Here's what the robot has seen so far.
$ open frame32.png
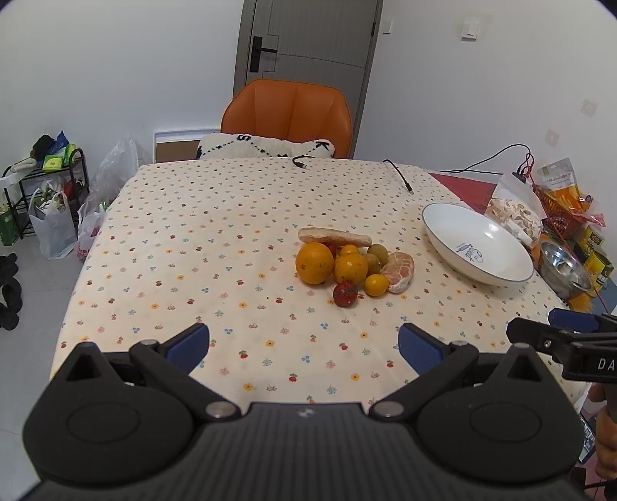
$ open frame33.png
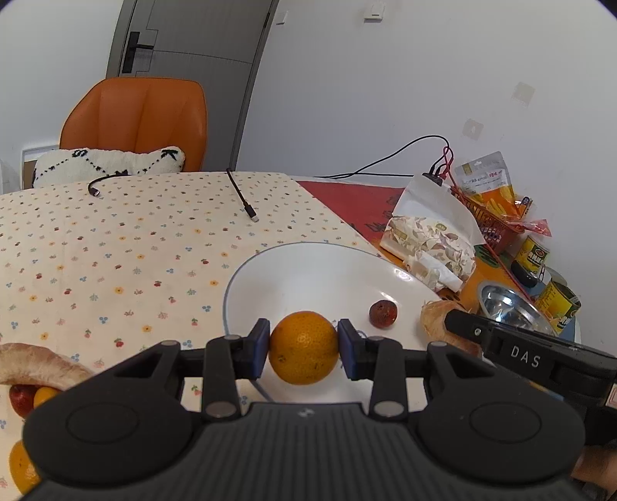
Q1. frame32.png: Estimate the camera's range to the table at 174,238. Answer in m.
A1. 0.342 m

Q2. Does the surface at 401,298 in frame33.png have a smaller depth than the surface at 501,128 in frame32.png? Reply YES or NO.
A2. YES

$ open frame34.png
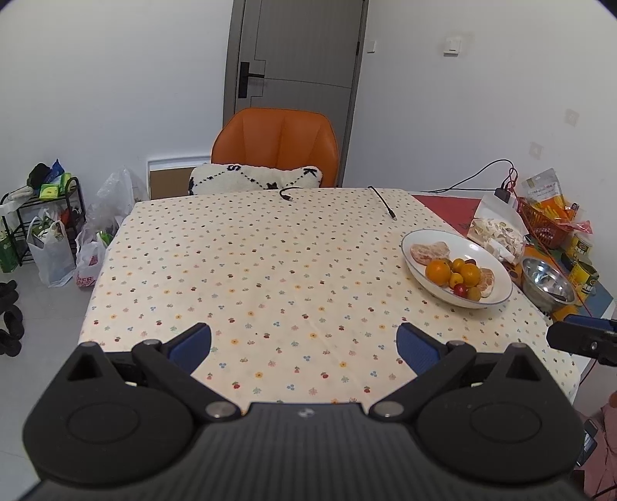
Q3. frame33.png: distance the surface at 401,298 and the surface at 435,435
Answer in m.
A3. 0.237 m

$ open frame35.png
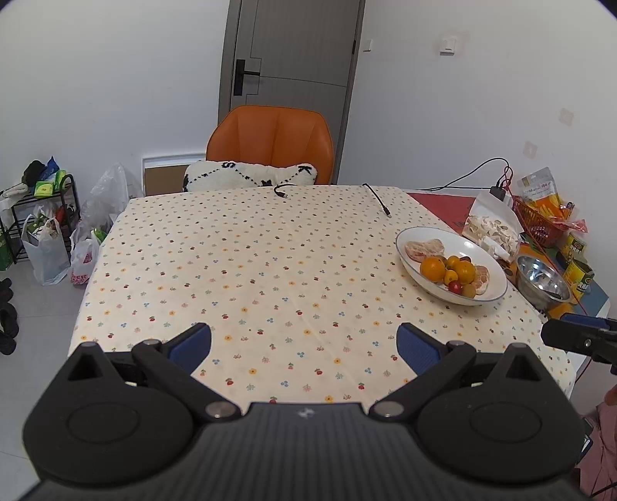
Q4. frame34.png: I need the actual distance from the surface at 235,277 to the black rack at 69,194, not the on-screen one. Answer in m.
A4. 1.671 m

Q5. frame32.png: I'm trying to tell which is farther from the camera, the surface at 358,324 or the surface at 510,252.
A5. The surface at 510,252

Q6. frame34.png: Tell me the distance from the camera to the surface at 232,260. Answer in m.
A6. 0.429 m

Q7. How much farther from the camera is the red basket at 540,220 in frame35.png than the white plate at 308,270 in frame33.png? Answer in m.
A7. 0.385 m

